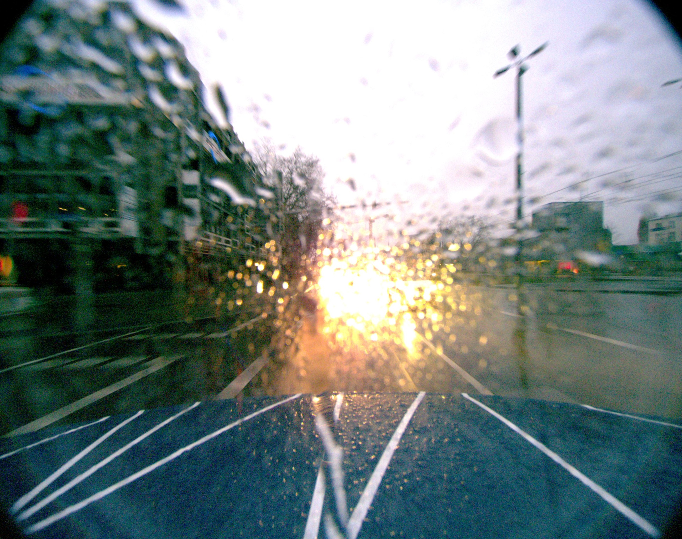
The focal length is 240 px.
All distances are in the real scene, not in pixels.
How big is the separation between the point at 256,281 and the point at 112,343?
62.6ft

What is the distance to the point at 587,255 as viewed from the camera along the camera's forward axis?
45.1 meters

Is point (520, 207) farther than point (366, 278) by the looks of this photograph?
No

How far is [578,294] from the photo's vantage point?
11.9 meters

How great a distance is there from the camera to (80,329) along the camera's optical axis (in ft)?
25.9

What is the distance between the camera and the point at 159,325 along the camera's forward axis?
8.22 meters

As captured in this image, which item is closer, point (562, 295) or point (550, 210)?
point (562, 295)

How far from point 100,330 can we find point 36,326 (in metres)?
2.87

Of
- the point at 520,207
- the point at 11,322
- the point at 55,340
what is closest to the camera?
the point at 55,340

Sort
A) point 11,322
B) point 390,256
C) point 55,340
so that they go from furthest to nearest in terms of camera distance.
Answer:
point 390,256 → point 11,322 → point 55,340

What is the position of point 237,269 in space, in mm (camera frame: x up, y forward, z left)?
(311, 34618, 15148)

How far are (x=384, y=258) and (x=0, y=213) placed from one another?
1858 inches

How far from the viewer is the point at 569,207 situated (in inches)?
1765

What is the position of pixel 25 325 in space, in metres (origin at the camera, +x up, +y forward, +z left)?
(-2.08, 9.35, 12.37)

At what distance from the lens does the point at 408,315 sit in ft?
37.1

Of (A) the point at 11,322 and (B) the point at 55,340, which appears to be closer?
(B) the point at 55,340

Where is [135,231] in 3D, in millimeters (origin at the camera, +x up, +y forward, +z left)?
(2589, 15397, 13330)

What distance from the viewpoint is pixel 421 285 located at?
11609 millimetres

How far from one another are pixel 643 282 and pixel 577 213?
3394 centimetres

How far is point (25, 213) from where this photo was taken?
17.9 metres

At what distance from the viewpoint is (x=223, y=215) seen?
27.4 metres

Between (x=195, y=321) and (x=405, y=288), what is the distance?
8.95 meters

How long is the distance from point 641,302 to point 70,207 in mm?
36209
